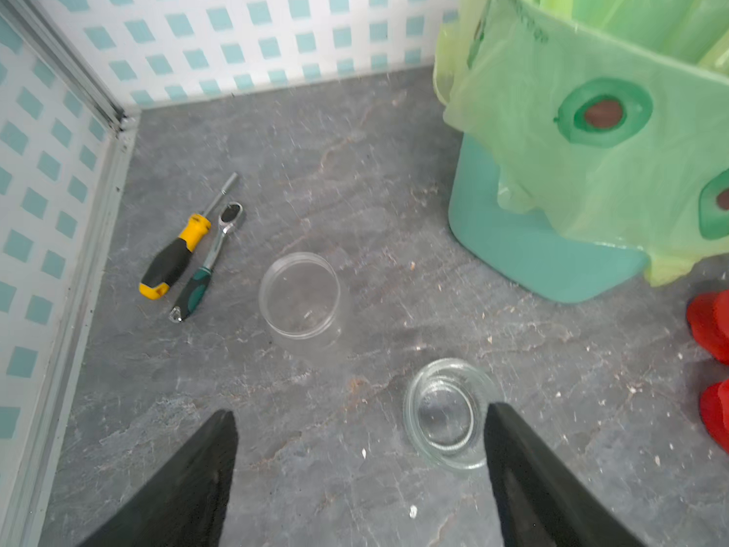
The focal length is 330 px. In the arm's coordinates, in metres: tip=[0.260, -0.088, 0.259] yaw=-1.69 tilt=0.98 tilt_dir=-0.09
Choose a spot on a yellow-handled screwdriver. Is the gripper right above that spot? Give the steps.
Yellow-handled screwdriver: pixel (175, 257)
Where the gripper would land: (370, 438)
Gap right in the picture ≈ -0.227 m
Gap up in the picture ≈ 0.176 m
Picture right, in the arm's axes = (cos(yaw), sin(yaw)) = (cos(-1.69), sin(-1.69)) = (-0.119, -0.993)
Picture up, in the arm's axes = (-sin(yaw), cos(yaw)) = (0.993, -0.119)
Move = gap right × picture right + gap up × picture up = -0.227 × (-0.119, -0.993) + 0.176 × (0.993, -0.119) = (0.202, 0.204) m
New position = tip + move = (0.260, -0.088) + (0.202, 0.204) = (0.462, 0.116) m
Distance to move = √(0.202² + 0.204²) = 0.287 m
Lined up (within 0.02 m)? 0.287 ≥ 0.02, so no
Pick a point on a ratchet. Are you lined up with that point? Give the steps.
Ratchet: pixel (207, 265)
Where the gripper would land: (370, 438)
Gap right in the picture ≈ -0.192 m
Gap up in the picture ≈ 0.172 m
Picture right, in the arm's axes = (cos(yaw), sin(yaw)) = (cos(-1.69), sin(-1.69)) = (-0.119, -0.993)
Picture up, in the arm's axes = (-sin(yaw), cos(yaw)) = (0.993, -0.119)
Move = gap right × picture right + gap up × picture up = -0.192 × (-0.119, -0.993) + 0.172 × (0.993, -0.119) = (0.194, 0.170) m
New position = tip + move = (0.260, -0.088) + (0.194, 0.170) = (0.454, 0.082) m
Distance to move = √(0.194² + 0.170²) = 0.258 m
Lined up (within 0.02 m)? 0.258 ≥ 0.02, so no
